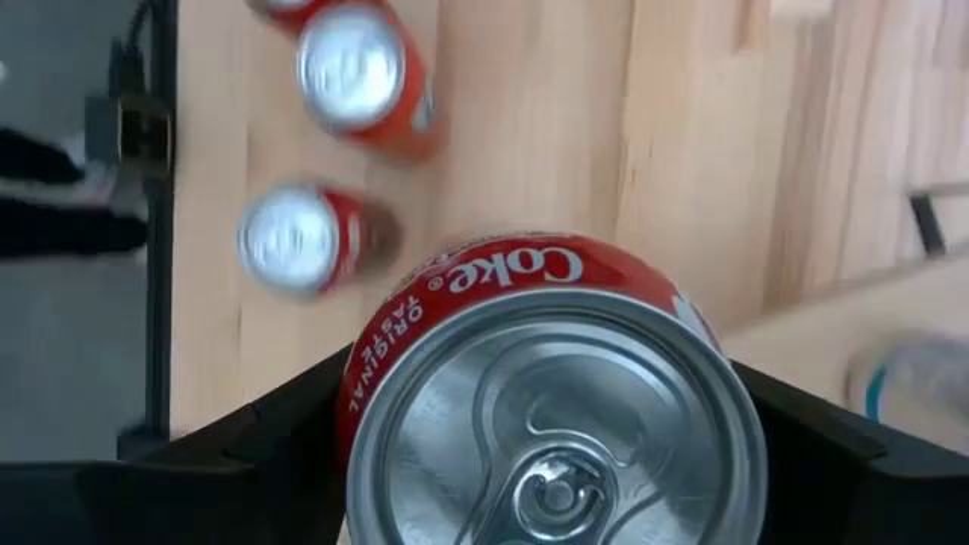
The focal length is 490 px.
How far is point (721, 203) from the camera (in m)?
0.348
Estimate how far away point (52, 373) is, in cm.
130.1
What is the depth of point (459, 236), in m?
0.362
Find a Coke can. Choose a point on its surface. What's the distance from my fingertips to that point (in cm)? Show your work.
Where the fingertips would meet: pixel (527, 359), depth ~ 10.9 cm
Coke can: pixel (553, 409), depth ~ 7.0 cm
Forward = object depth - fingertip depth = 7.0 - 10.9 = -3.9 cm
Right of the fingertips ~ 0.0 cm
Down from the fingertips ~ 0.1 cm
Distance = sqrt(forward**2 + right**2 + down**2) = sqrt((-3.9)**2 + 0.0**2 + 0.1**2) = 3.9 cm
